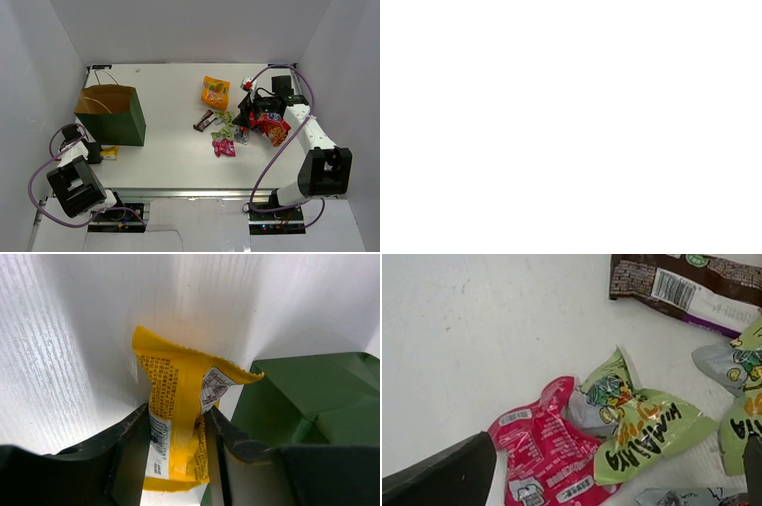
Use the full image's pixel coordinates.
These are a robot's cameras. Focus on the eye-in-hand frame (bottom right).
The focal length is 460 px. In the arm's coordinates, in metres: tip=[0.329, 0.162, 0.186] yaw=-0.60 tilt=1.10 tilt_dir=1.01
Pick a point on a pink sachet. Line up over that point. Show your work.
Pink sachet: pixel (544, 460)
Where the gripper would land: (642, 472)
Error right in the image ≈ -0.067 m
Error up in the image ≈ 0.008 m
Image right, in the arm's axes = (cos(yaw), sin(yaw)) = (cos(-0.60), sin(-0.60)) = (0.825, -0.565)
Image up, in the arm's axes = (-sin(yaw), cos(yaw)) = (0.565, 0.825)
Move = error right * image right + error up * image up = -0.067 * (0.825, -0.565) + 0.008 * (0.565, 0.825) = (-0.051, 0.044) m
Target = tip + move = (0.329, 0.162) + (-0.051, 0.044) = (0.278, 0.206) m
Length of the move = sqrt((-0.051)^2 + 0.044^2) = 0.067 m
Lined up before moving (within 0.02 m)? 0.067 >= 0.02, so no
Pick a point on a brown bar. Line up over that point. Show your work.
Brown bar: pixel (695, 286)
Where the gripper would land: (642, 472)
Error right in the image ≈ 0.036 m
Error up in the image ≈ 0.126 m
Image right, in the arm's axes = (cos(yaw), sin(yaw)) = (cos(-0.60), sin(-0.60)) = (0.825, -0.565)
Image up, in the arm's axes = (-sin(yaw), cos(yaw)) = (0.565, 0.825)
Move = error right * image right + error up * image up = 0.036 * (0.825, -0.565) + 0.126 * (0.565, 0.825) = (0.101, 0.084) m
Target = tip + move = (0.329, 0.162) + (0.101, 0.084) = (0.430, 0.246) m
Length of the move = sqrt(0.101^2 + 0.084^2) = 0.131 m
Lined up before moving (within 0.02 m)? 0.131 >= 0.02, so no
